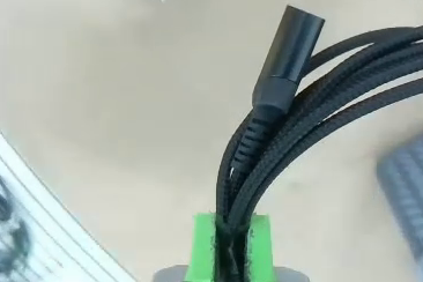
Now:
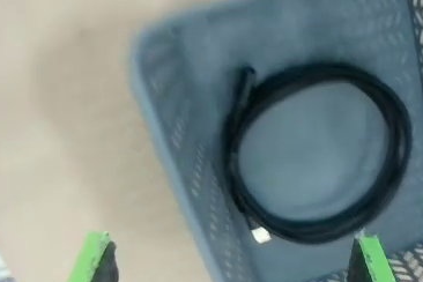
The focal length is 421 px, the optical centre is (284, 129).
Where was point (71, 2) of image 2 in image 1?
hidden
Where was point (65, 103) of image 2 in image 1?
[284, 241]
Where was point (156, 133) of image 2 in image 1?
out of view
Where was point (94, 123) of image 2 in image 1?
[313, 247]
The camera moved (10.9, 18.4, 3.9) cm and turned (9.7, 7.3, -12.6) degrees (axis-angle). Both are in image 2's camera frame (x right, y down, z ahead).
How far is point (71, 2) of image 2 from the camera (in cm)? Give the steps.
In image 1: hidden, so can't triangulate
Depth ≈ 29.9 cm
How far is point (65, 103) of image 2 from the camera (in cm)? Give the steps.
In image 1: (284, 241)
Lens distortion: too large to triangulate
Depth ≈ 32.5 cm
